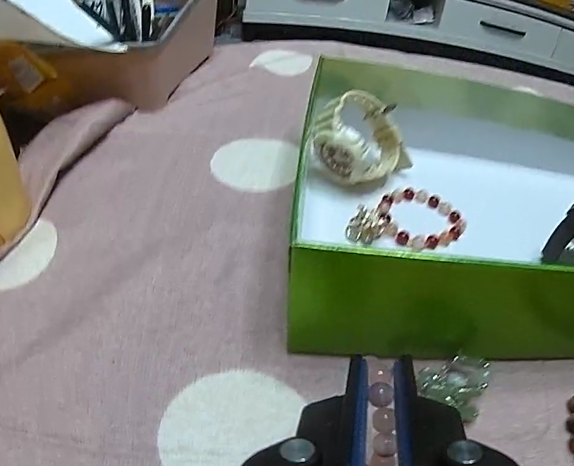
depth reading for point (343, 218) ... 28 cm
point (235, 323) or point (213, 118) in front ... point (235, 323)
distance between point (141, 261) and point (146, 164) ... 10 cm
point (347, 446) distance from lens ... 8 cm
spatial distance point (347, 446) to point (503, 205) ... 27 cm
